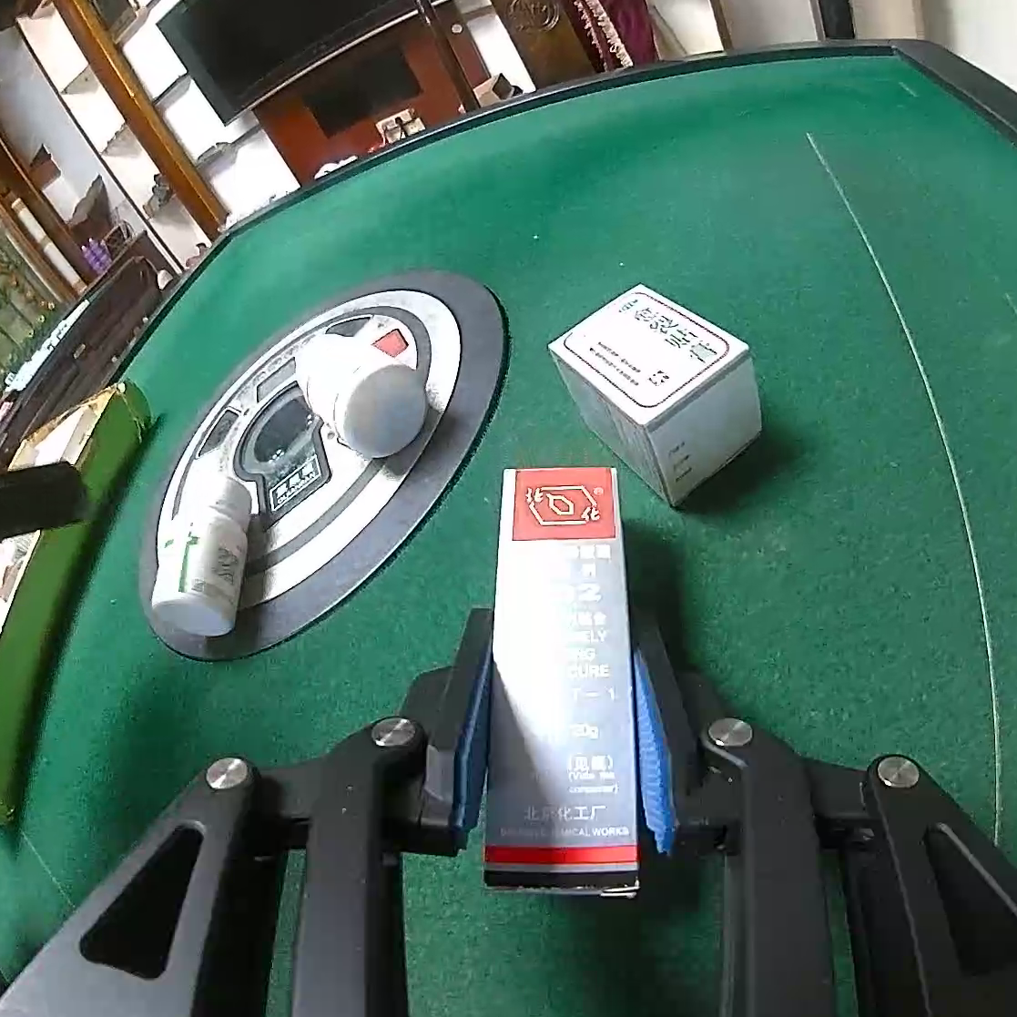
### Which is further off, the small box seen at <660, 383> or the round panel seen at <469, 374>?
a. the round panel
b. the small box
a

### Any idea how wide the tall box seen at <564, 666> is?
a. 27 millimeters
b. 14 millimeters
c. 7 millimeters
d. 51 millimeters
a

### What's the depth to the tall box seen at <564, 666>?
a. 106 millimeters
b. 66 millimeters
a

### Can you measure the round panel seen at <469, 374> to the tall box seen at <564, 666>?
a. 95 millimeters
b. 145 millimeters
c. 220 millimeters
b

